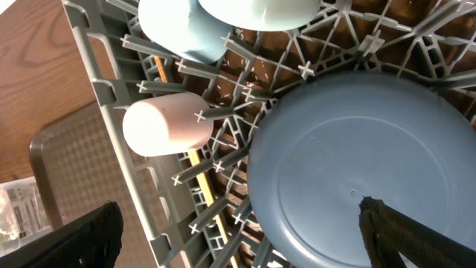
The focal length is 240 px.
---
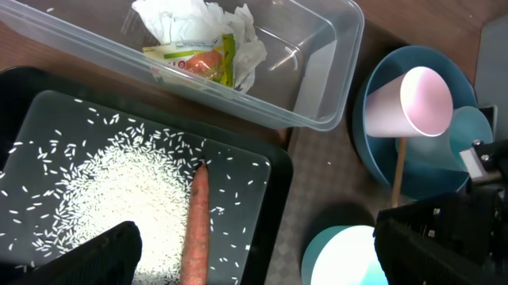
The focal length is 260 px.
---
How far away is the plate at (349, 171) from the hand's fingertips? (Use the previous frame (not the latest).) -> Straight-line range from the fingertips to the plate at (349, 171): 4.8 inches.
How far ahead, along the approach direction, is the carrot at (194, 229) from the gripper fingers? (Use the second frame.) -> The along-axis distance from the fingertips to the carrot at (194, 229) works out to 4.7 inches.
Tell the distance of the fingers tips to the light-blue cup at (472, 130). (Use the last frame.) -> The gap from the gripper tips to the light-blue cup at (472, 130) is around 13.7 inches.
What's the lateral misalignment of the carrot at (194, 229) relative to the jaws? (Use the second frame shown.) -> The lateral offset of the carrot at (194, 229) from the gripper fingertips is 2.4 inches left.
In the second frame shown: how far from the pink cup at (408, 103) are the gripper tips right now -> The pink cup at (408, 103) sits 9.9 inches from the gripper's fingertips.
